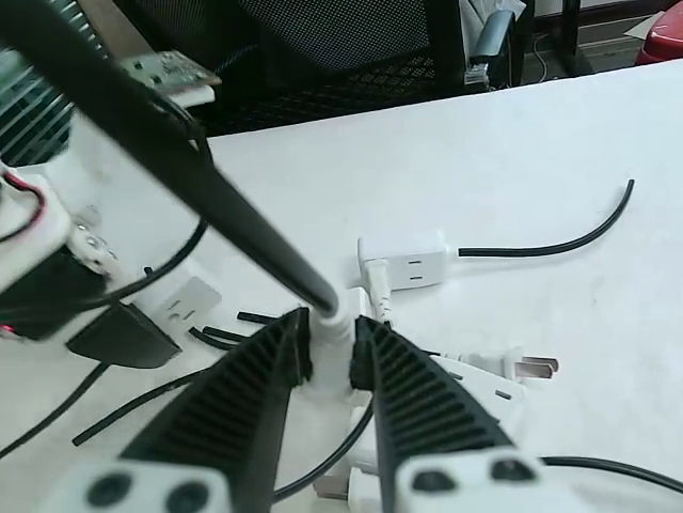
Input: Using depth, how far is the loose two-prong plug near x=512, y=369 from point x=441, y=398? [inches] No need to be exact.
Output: ~6 in
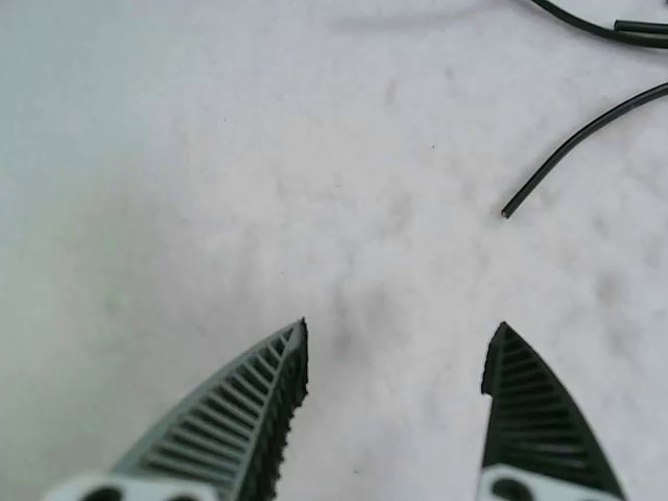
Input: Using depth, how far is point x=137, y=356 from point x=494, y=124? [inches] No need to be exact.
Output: ~6 in
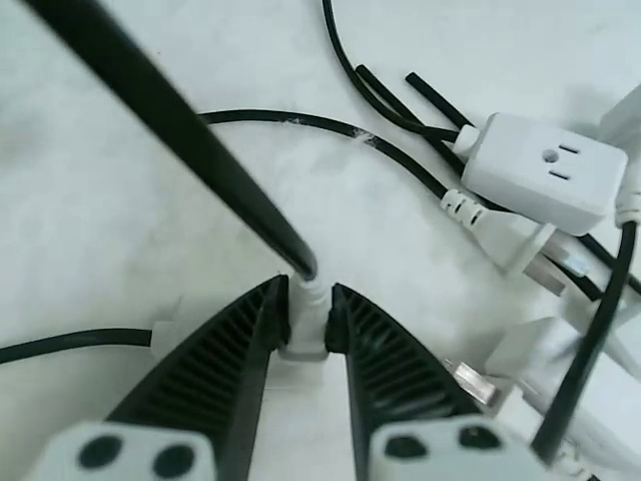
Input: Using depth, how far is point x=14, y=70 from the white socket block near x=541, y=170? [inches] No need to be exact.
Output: ~9 in
